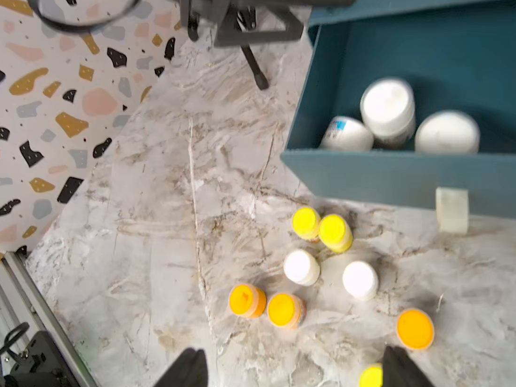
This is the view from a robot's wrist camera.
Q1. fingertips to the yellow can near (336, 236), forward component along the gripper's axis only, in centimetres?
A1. Estimated 22.2 centimetres.

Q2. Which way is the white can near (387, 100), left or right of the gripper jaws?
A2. My answer: right.

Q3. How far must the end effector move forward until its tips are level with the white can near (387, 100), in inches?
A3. Roughly 5.6 inches ahead of the tips.

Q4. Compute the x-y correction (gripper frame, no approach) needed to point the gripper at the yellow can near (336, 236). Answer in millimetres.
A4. It's 44 millimetres to the right and 115 millimetres down in the gripper's frame.

